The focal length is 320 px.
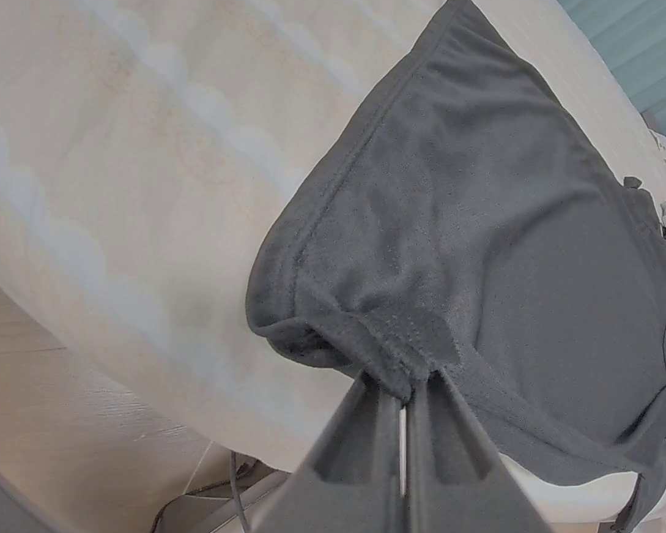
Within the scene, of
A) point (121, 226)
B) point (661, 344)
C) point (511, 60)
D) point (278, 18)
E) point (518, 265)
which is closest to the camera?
point (121, 226)

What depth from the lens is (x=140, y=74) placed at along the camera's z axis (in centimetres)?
11.0

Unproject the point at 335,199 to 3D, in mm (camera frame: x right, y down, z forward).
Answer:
(1, -29, 139)

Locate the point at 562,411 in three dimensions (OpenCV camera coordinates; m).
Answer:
(0.150, 0.109, 0.180)

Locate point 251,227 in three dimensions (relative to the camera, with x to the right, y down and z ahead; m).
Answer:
(-0.032, -0.014, 0.124)

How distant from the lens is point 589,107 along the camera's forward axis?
0.407 meters

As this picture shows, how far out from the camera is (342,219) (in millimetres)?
138

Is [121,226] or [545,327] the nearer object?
[121,226]

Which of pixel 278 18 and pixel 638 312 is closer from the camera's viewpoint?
pixel 278 18

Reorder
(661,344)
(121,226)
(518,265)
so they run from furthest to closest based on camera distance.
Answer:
(661,344)
(518,265)
(121,226)

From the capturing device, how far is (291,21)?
0.495ft

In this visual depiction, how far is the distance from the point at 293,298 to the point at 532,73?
1.189 feet

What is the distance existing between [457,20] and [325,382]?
0.315m

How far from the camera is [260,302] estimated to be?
0.385ft

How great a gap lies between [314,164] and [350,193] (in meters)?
0.021

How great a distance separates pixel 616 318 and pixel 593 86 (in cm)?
59.9

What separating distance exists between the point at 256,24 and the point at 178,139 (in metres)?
0.084

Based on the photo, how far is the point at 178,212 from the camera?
112 millimetres

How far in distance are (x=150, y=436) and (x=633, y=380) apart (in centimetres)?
63.1

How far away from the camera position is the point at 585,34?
0.921 m

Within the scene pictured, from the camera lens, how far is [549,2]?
576 millimetres

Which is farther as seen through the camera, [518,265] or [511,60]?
[511,60]

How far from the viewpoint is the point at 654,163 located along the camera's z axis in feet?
2.174
